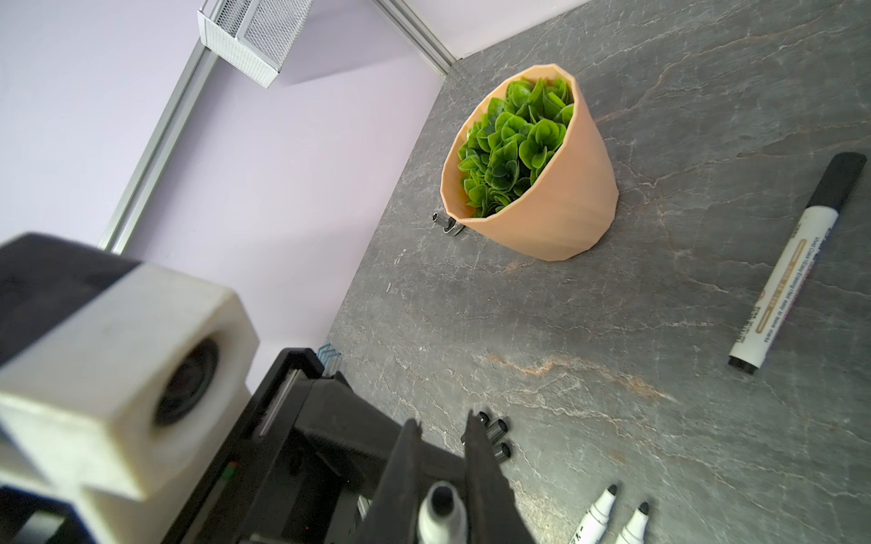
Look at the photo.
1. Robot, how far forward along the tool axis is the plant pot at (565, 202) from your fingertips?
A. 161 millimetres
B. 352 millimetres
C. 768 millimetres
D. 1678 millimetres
A
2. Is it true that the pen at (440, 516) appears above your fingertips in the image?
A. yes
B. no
B
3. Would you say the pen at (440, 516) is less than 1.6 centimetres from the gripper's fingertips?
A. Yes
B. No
B
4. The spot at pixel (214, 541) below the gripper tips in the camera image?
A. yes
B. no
A
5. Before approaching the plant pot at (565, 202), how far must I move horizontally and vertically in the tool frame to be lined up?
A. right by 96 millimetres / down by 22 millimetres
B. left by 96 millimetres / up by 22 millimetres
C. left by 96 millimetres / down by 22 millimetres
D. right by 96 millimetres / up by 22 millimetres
D
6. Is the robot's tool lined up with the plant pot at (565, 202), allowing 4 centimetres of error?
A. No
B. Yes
A
